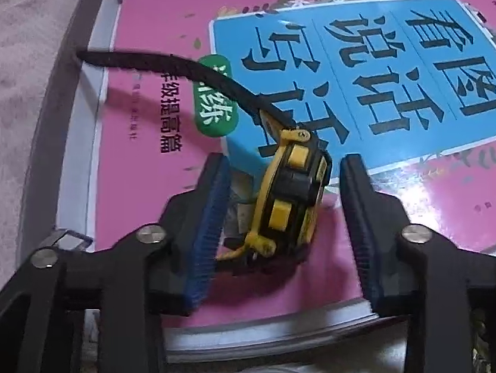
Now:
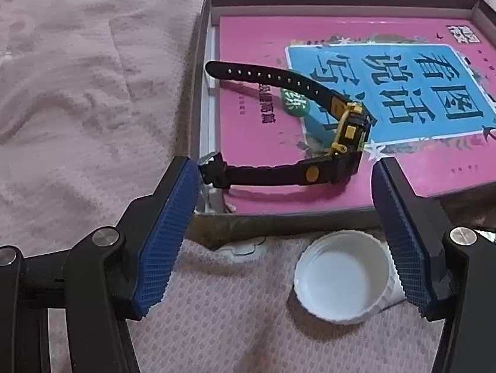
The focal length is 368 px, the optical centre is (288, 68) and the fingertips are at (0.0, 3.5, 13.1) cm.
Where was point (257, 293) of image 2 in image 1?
out of view
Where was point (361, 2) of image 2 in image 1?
out of view
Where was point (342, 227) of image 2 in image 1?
[278, 361]
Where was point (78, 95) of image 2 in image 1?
out of view
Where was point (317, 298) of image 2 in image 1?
out of view
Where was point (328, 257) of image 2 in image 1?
out of view
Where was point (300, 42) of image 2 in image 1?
[233, 11]
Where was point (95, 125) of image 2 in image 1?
out of view
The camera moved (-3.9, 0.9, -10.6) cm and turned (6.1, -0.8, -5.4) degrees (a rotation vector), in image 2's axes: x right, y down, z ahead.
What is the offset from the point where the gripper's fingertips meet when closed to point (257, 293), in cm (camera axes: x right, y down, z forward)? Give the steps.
Same point in image 1: out of view, so can't triangulate
Depth ≈ 16.0 cm
Right of the camera ≈ -1.5 cm
Down from the camera ≈ 11.3 cm
Offset = (right, down, depth) − fingertips = (-1.5, 11.3, 16.0) − (0.0, 3.5, 13.1) = (-1.5, 7.8, 2.9) cm
Between the fingers? no
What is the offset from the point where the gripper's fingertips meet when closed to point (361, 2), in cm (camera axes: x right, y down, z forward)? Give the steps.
Same point in image 1: out of view, so can't triangulate
Depth ≈ 36.1 cm
Right of the camera ≈ 7.4 cm
Down from the camera ≈ -6.7 cm
Offset = (right, down, depth) − fingertips = (7.4, -6.7, 36.1) − (0.0, 3.5, 13.1) = (7.4, -10.2, 23.0) cm
Between the fingers? no
